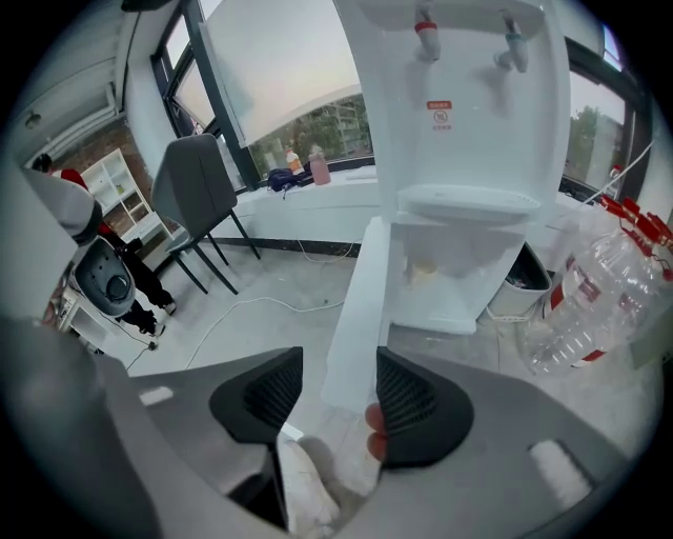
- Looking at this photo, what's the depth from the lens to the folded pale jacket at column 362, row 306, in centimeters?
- I can't spot any folded pale jacket.
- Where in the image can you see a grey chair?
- column 200, row 190
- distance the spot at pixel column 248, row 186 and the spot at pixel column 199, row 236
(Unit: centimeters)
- Roughly 74.5 cm
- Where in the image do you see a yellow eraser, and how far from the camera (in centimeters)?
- This image doesn't seem to have a yellow eraser in it.
